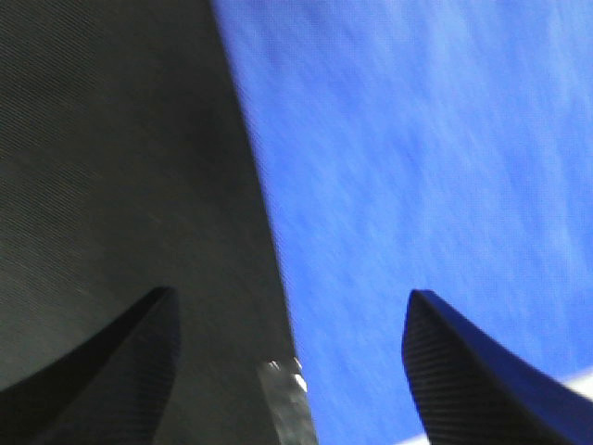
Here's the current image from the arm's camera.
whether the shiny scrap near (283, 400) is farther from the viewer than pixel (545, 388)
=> yep
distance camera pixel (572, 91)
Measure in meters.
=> approximately 0.292 m
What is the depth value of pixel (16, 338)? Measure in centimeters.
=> approximately 28.8 cm
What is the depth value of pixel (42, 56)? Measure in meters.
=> approximately 0.249 m
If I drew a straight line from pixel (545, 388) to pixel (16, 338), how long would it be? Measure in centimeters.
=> approximately 30.7 cm
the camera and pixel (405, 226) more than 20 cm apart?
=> yep
